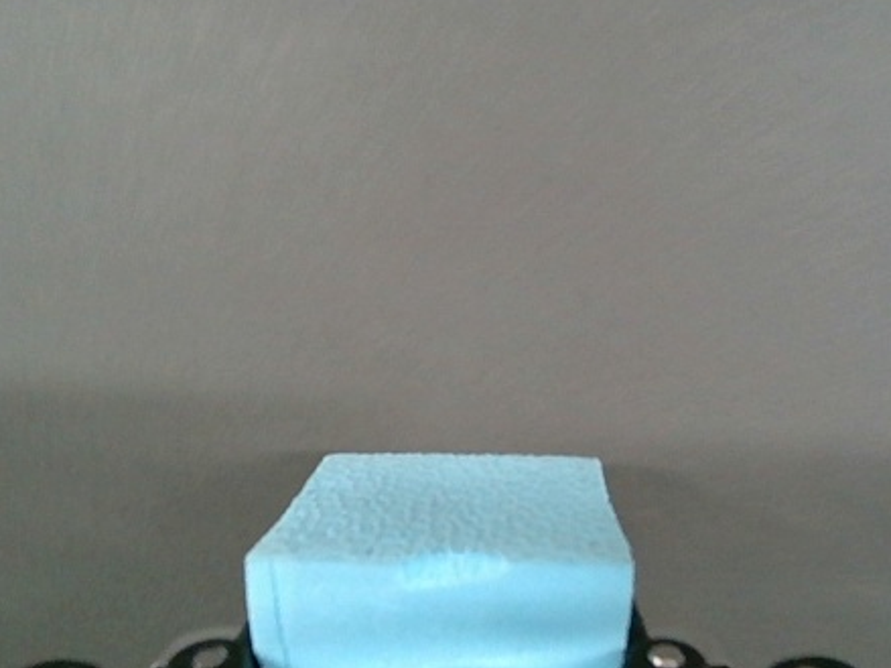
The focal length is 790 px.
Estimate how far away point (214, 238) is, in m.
0.187
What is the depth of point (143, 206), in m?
0.186
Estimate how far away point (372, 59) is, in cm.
18.4
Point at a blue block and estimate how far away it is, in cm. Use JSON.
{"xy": [441, 597], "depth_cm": 11.9}
